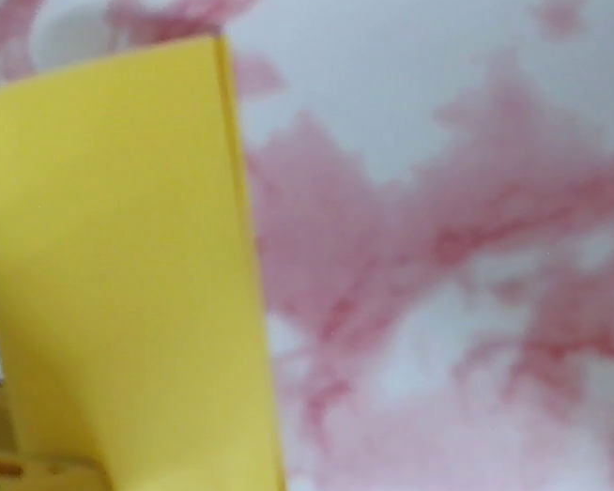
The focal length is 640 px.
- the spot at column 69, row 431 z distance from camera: 16 centimetres
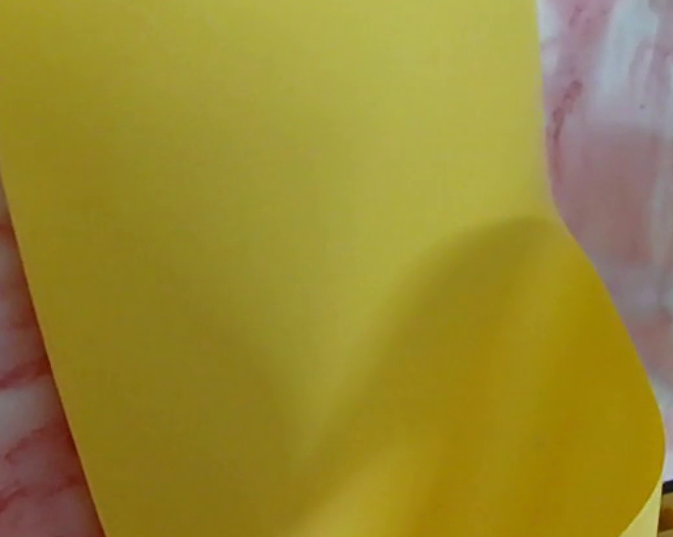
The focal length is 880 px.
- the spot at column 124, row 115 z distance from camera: 8 centimetres
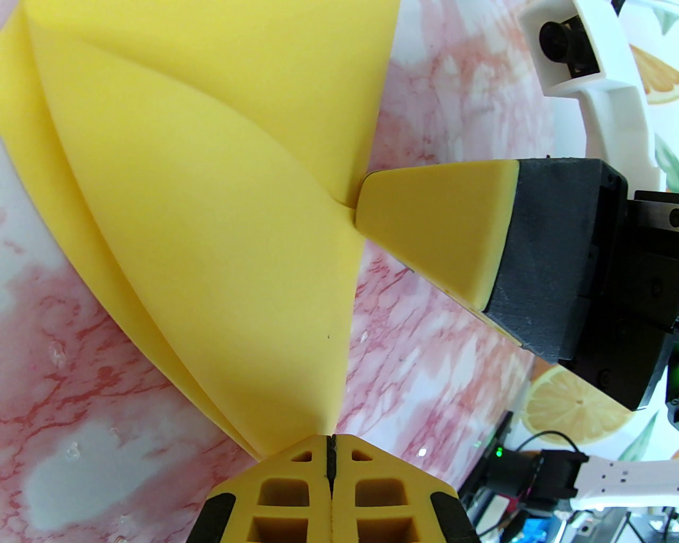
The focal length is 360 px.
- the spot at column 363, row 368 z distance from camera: 12 centimetres
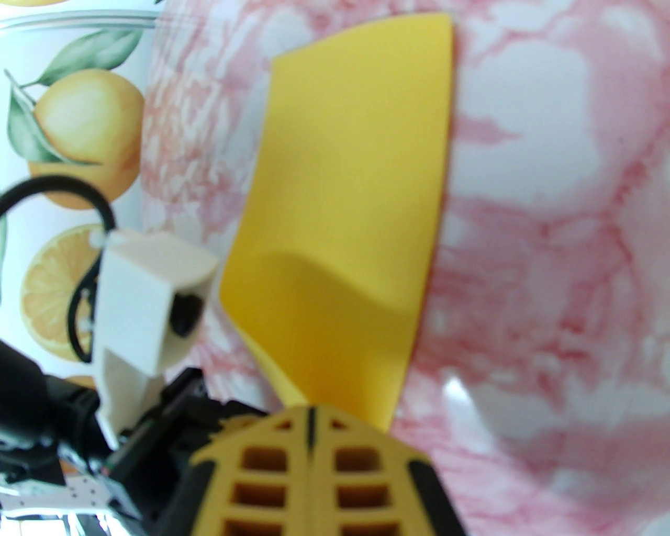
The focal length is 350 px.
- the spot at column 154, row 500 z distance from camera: 10 centimetres
